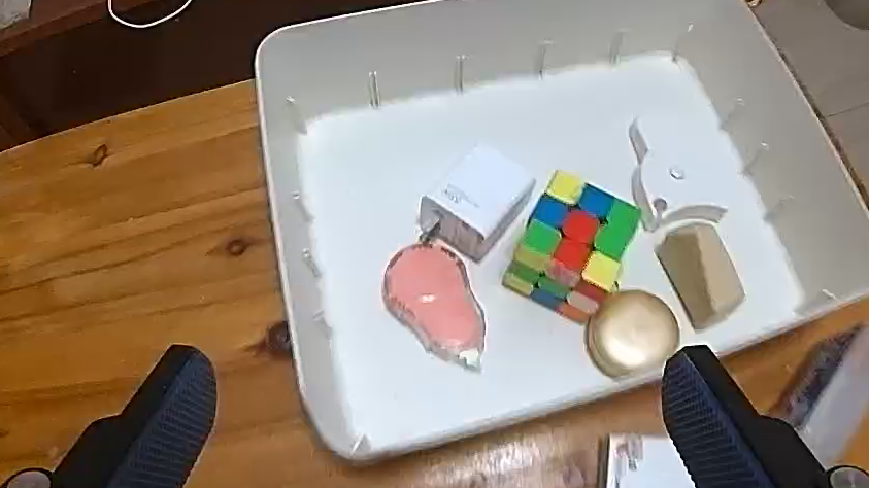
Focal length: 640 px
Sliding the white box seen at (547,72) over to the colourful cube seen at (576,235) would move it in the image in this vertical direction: down.
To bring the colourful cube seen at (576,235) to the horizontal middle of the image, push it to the left.
